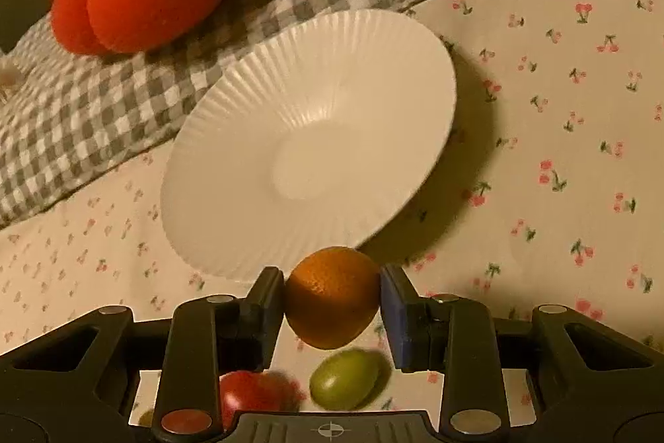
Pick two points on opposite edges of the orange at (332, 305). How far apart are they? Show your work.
Actual size ≈ 3.0 cm
Edges: (332, 247), (332, 350)
Size in pixels = 350 − 247 = 103 px
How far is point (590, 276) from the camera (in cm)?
20.5
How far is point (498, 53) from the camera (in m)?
0.32
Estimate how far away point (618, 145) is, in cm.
23.4
